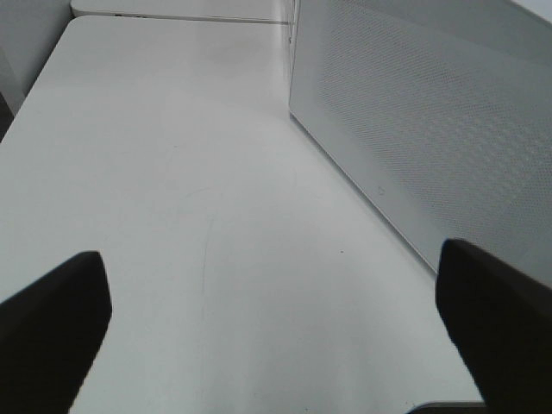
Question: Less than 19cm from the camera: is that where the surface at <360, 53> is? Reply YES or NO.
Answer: NO.

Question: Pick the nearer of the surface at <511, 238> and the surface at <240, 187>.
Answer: The surface at <511, 238>.

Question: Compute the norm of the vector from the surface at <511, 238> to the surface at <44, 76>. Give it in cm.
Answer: ~58.4cm.

